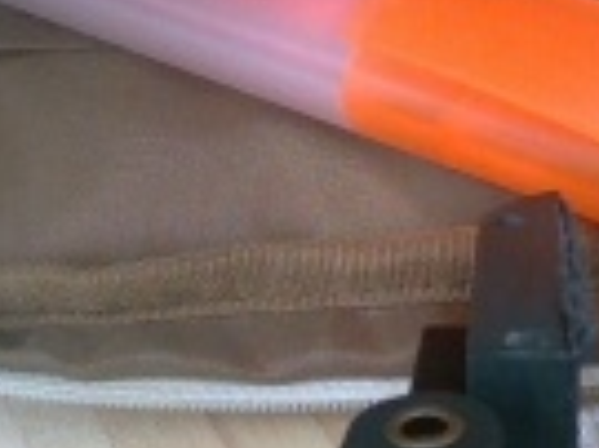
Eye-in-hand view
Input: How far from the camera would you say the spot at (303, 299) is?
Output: About 10.3 centimeters.
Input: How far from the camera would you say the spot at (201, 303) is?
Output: About 10.5 centimeters.
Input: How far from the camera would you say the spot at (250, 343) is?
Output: About 10.3 centimeters.
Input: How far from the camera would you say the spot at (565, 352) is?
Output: About 7.0 centimeters.
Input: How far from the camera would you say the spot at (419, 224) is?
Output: About 10.4 centimeters.
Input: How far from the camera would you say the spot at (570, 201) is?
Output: About 9.4 centimeters.
